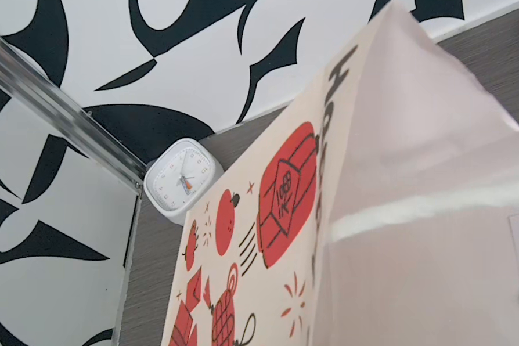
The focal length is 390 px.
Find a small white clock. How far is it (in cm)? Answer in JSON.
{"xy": [181, 177], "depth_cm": 49.2}
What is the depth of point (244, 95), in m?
0.565
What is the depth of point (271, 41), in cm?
50.6
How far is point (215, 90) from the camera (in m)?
0.555
